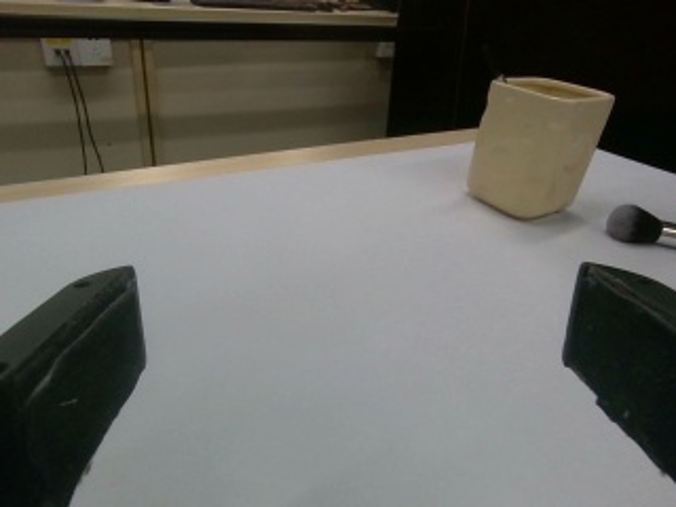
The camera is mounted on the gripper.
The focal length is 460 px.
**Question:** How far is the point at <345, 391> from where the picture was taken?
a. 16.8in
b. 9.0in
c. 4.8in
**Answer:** b.

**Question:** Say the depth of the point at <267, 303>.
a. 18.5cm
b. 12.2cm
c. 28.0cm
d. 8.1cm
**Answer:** c.

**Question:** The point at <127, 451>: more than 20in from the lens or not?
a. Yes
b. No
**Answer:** b.

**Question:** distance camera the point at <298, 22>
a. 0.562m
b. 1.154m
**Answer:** b.

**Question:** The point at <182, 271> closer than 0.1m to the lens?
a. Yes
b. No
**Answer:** b.

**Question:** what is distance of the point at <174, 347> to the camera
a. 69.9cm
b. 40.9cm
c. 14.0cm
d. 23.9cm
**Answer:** d.

